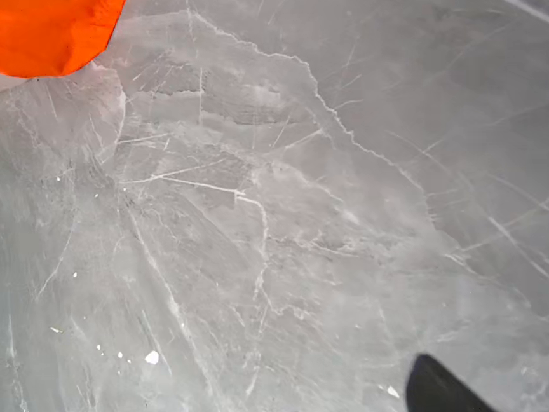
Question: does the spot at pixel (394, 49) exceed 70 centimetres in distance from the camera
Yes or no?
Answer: No.

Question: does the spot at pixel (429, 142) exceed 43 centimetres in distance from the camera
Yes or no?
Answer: No.

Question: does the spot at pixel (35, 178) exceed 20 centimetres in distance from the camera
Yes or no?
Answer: Yes.

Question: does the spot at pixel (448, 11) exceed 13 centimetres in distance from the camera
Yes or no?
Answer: Yes.

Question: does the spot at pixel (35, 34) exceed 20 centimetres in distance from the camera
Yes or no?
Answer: Yes.

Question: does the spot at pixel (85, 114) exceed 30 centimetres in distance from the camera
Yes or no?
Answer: Yes.

